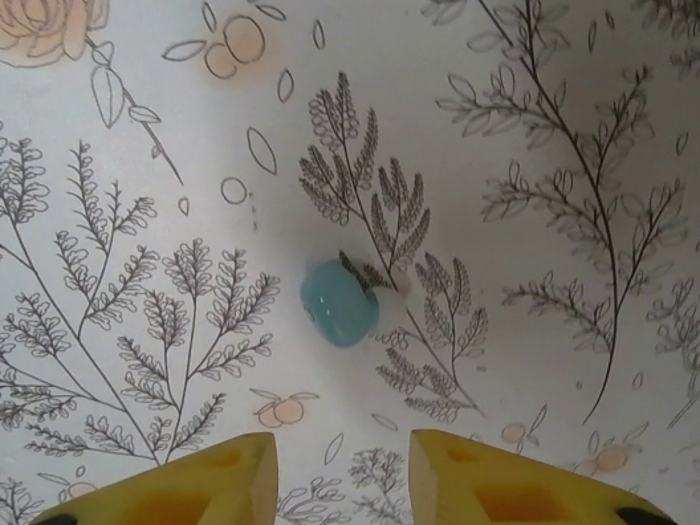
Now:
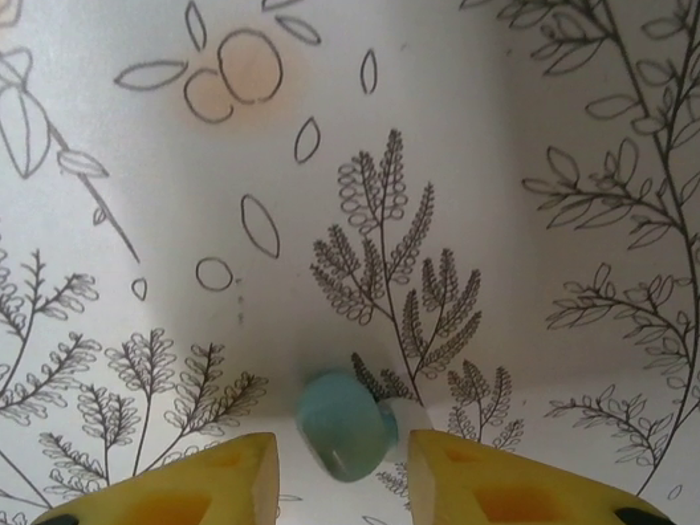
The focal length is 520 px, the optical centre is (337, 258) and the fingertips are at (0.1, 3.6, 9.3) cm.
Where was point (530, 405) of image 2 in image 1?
[487, 293]
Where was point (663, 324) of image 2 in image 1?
[575, 212]
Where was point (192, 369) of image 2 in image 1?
[224, 272]
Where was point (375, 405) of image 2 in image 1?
[363, 293]
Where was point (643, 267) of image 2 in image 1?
[544, 163]
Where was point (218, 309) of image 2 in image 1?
[238, 219]
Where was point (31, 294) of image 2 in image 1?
[112, 216]
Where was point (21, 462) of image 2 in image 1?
[104, 365]
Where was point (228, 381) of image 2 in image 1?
[251, 281]
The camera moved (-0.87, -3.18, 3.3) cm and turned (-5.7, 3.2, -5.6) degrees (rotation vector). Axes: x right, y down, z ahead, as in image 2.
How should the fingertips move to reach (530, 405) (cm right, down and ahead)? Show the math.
In image 1: (487, 293)
Lens distortion: small
Corrected for the turn = (487, 293) rotated by (5.7, -3.2, 5.6) degrees = (454, 254)
Parallax in y = 254 − 405 = -151 px
Pixels from centre = 254 − 258 = -4 px
Depth = (focal length × move down − pixels from centre × move ahead) ÷ parallax = (520 × (-3.18) − (-4) × 3.3) ÷ (-151) = (-1653.6 − (-13.2)) ÷ (-151) = -1640.4 ÷ (-151) = 10.9 cm
Right of the camera = (x − centre x) × depth ÷ focal length = (530 − 337) × 10.9 ÷ 520 = 4.0 cm
Down from the camera = (y − centre y) × depth ÷ focal length = (405 − 258) × 10.9 ÷ 520 = 3.1 cm
Offset = (right, down, depth) − fingertips = (4.0, 3.1, 10.9) − (0.1, 3.6, 9.3) = (3.9, -0.5, 1.6) cm
Between the fingers? no
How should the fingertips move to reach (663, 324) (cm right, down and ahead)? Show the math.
In image 1: (575, 212)
Lens distortion: small
Corrected for the turn = (575, 212) rotated by (5.7, -3.2, 5.6) degrees = (549, 183)
Parallax in y = 183 − 324 = -141 px
Pixels from centre = 183 − 258 = -75 px
Depth = (focal length × move down − pixels from centre × move ahead) ÷ parallax = (520 × (-3.18) − (-75) × 3.3) ÷ (-141) = (-1653.6 − (-247.5)) ÷ (-141) = -1406.1 ÷ (-141) = 10.0 cm
Right of the camera = (x − centre x) × depth ÷ focal length = (663 − 337) × 10.0 ÷ 520 = 6.3 cm
Down from the camera = (y − centre y) × depth ÷ focal length = (324 − 258) × 10.0 ÷ 520 = 1.3 cm
Offset = (right, down, depth) − fingertips = (6.3, 1.3, 10.0) − (0.1, 3.6, 9.3) = (6.2, -2.3, 0.7) cm
Between the fingers? no
